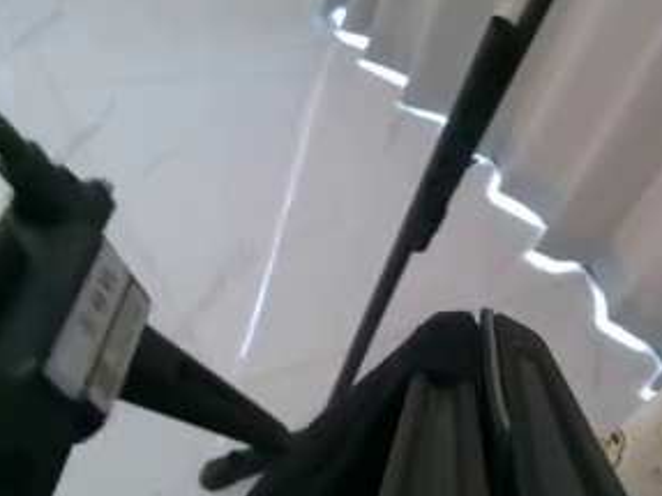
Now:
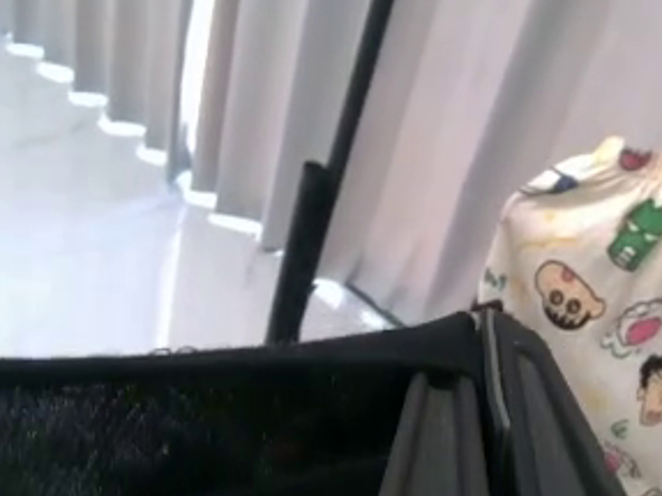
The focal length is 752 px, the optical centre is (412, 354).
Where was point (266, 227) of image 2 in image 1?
[412, 80]
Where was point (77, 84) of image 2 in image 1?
out of view
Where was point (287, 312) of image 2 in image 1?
[437, 188]
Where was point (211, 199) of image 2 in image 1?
[362, 41]
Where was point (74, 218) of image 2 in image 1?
[226, 41]
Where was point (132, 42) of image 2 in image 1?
out of view
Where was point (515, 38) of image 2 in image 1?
out of view
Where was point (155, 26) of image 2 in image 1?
out of view
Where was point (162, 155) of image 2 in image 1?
out of view
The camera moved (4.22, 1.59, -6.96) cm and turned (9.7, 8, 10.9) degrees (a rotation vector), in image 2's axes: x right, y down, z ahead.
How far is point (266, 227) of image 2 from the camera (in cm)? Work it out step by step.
In image 1: (412, 80)
Lens distortion: small
Without the rotation = (412, 80) rotated by (-9.7, -8, -10.9) degrees = (270, 228)
Shift in x = 270 - 266 = 4 px, too small to triangulate
Depth by eye ~ 188.3 cm
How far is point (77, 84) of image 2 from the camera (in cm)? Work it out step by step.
In image 1: out of view, so can't triangulate
Depth by eye ~ 224.4 cm
